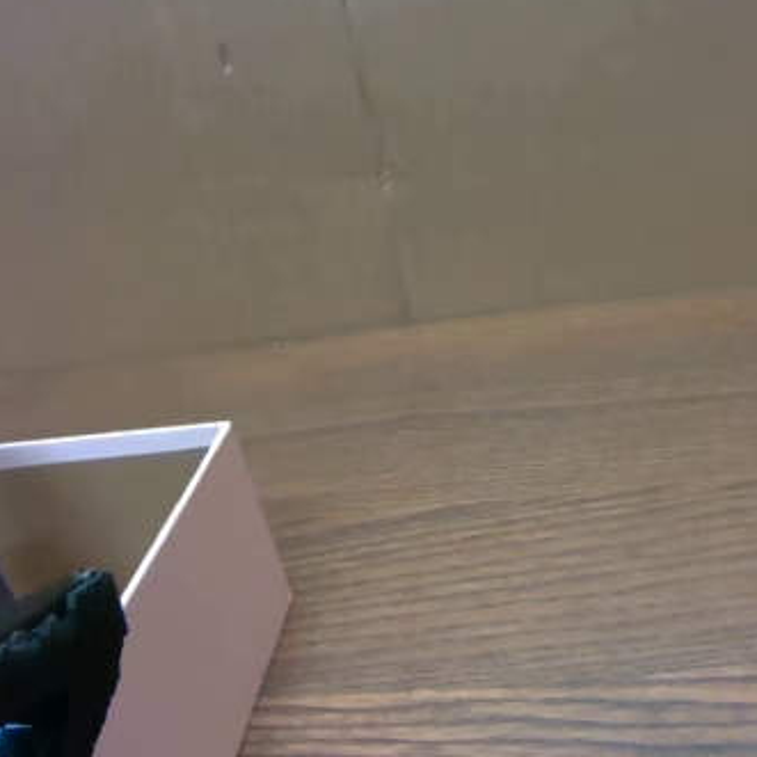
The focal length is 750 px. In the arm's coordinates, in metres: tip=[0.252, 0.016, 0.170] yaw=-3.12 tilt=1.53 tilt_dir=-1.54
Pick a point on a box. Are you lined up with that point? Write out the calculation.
Box: at (129, 504)
Going straight down, the gripper lands: below the image
Error right in the image ≈ -0.179 m
Error up in the image ≈ 0.204 m
Image right, in the arm's axes = (cos(yaw), sin(yaw)) = (cos(-3.12), sin(-3.12)) = (-1.000, -0.022)
Image up, in the arm's axes = (-sin(yaw), cos(yaw)) = (0.022, -1.000)
Move = error right · image right + error up · image up = -0.179 · (-1.000, -0.022) + 0.204 · (0.022, -1.000) = (0.183, -0.200) m
New position = tip + move = (0.252, 0.016) + (0.183, -0.200) = (0.435, -0.184) m
Distance to move = √(0.183² + (-0.200)²) = 0.271 m
Lined up (within 0.02 m)? 0.271 ≥ 0.02, so no
